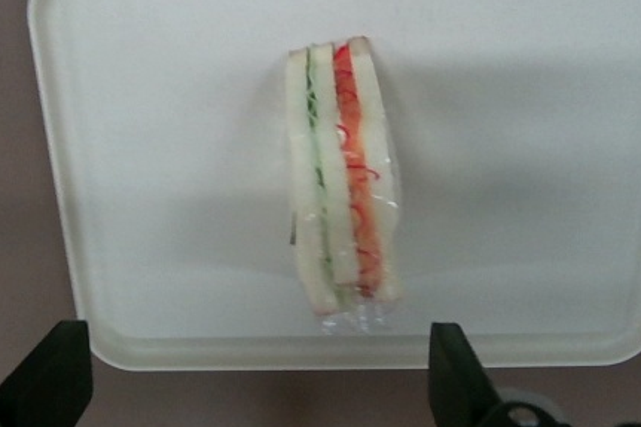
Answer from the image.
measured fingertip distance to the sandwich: 5.2 in.
